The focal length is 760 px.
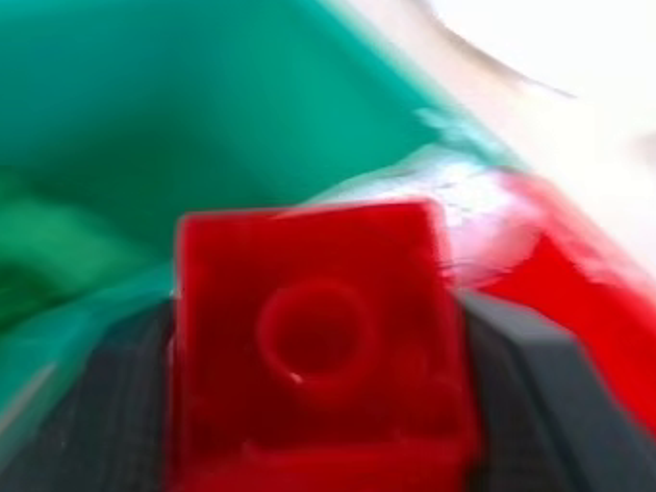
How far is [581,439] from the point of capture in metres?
0.064

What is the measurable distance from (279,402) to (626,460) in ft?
0.109

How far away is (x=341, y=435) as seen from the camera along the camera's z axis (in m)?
0.078

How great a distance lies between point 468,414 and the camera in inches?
3.07

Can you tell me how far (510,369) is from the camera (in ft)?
0.235

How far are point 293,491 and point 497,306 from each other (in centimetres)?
3.0

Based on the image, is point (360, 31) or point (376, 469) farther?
point (360, 31)

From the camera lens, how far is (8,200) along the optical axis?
0.699 ft

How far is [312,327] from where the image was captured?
8.2cm

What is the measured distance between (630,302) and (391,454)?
0.434ft

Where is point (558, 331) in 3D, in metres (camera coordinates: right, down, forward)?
(0.023, 0.008, 0.077)

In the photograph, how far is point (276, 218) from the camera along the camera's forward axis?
3.44 inches

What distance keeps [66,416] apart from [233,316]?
22 mm

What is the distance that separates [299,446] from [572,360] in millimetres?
28

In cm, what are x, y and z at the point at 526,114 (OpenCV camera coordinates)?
(10.3, -6.9, 40.7)

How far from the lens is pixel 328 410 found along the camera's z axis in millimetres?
79

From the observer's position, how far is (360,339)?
8.1cm

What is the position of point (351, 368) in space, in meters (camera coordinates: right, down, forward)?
(0.002, 0.013, 0.080)
